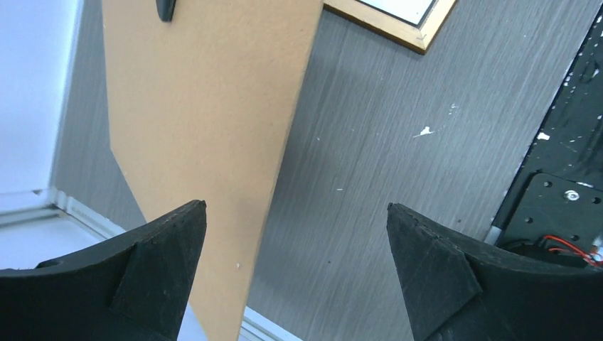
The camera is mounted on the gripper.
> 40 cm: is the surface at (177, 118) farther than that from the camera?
Nope
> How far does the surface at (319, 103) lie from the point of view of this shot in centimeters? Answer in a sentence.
I'd estimate 38.6 cm.
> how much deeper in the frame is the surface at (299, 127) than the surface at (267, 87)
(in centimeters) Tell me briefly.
25.5 cm, approximately.
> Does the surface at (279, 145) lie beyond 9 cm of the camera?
Yep
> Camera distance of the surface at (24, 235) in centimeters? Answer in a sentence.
The camera is 55.3 cm from the surface at (24, 235).
